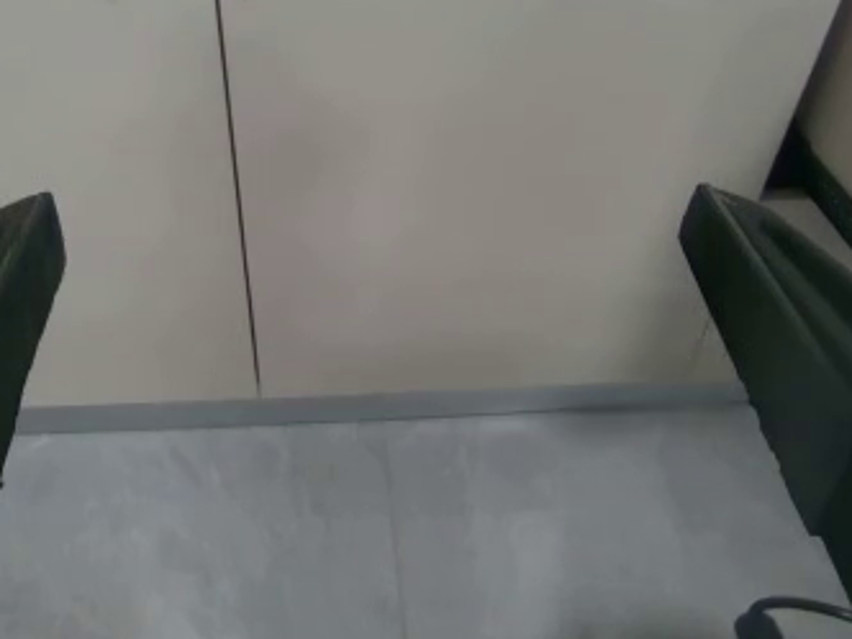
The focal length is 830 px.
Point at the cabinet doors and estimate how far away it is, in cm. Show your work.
Position in the image: (265, 42)
Edges: (229, 88), (801, 88)
Apparent size = 801 − 229 = 572 px
Real size ≈ 38.7 cm
Distance from the camera = focal length × real size ÷ apparent size = 830 × 38.7 ÷ 572 = 56.2 cm
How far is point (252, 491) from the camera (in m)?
0.80
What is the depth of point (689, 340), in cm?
72.4
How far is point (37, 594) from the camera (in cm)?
72.4
